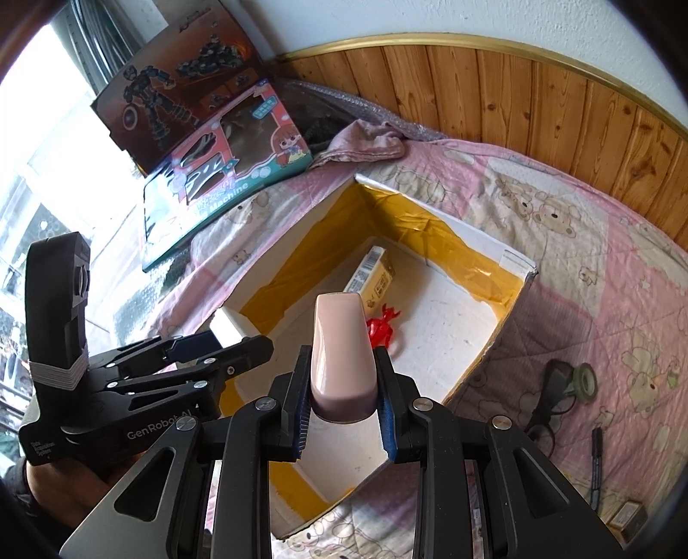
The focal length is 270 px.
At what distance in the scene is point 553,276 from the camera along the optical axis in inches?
10.65

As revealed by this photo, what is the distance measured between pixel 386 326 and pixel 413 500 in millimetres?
211

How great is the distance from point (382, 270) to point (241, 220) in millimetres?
304

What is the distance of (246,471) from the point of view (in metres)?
0.05

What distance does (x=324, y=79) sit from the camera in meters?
0.49

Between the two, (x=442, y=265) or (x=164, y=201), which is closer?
(x=442, y=265)

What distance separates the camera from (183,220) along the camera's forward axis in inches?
19.84

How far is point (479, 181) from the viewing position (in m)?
0.38

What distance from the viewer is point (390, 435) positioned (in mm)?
71

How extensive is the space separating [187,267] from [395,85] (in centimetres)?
57.5

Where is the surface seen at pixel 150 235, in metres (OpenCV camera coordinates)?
(-0.470, -0.122, 0.523)

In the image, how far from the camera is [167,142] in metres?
0.53

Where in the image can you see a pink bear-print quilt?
(602, 257)

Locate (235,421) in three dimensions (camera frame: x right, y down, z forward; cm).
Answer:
(-3.2, 4.1, 6.8)

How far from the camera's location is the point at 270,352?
16.8 centimetres

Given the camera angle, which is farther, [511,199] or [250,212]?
[250,212]

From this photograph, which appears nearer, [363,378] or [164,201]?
[363,378]

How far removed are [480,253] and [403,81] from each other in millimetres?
398
